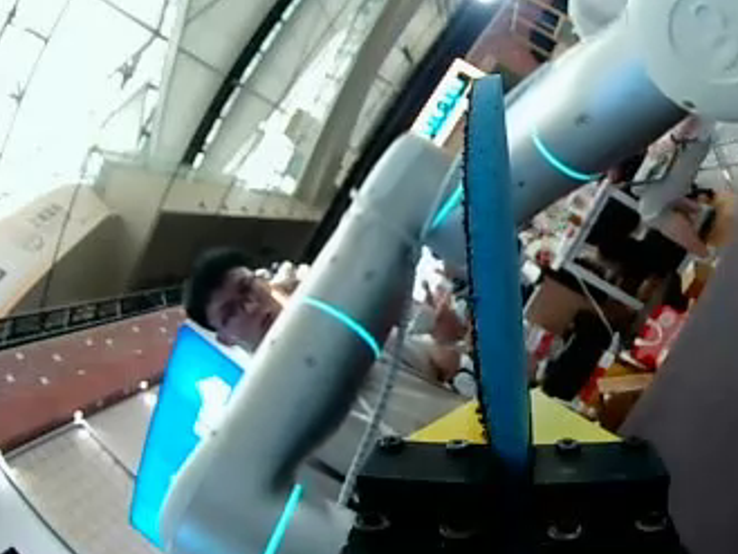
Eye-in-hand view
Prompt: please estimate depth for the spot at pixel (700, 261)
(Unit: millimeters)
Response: 1841 mm

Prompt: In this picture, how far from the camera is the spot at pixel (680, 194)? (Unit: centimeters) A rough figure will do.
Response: 190 cm

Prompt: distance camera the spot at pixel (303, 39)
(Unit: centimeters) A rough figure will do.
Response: 575 cm

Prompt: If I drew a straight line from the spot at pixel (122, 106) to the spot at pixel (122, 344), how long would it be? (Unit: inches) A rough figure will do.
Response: 94 in

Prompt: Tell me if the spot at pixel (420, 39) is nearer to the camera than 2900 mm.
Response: no

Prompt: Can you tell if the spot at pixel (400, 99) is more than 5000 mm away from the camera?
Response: yes

